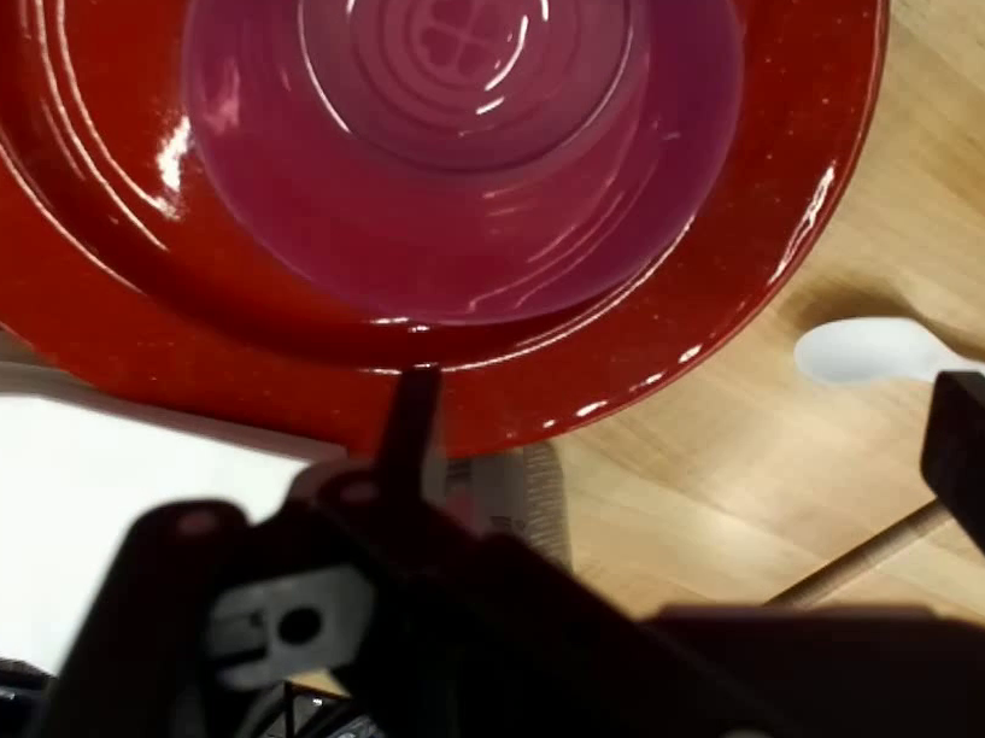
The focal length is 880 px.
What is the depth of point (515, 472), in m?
0.312
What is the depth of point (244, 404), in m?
0.289
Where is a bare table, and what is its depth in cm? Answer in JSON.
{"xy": [751, 473], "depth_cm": 35.5}
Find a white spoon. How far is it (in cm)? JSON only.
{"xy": [873, 350], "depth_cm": 30.0}
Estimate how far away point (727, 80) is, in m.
0.217
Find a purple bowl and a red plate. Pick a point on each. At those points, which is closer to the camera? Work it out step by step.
Purple bowl: pixel (462, 99), depth ≈ 23.3 cm
Red plate: pixel (811, 50), depth ≈ 21.0 cm
Comparison: 21.0 < 23.3
Closer: red plate
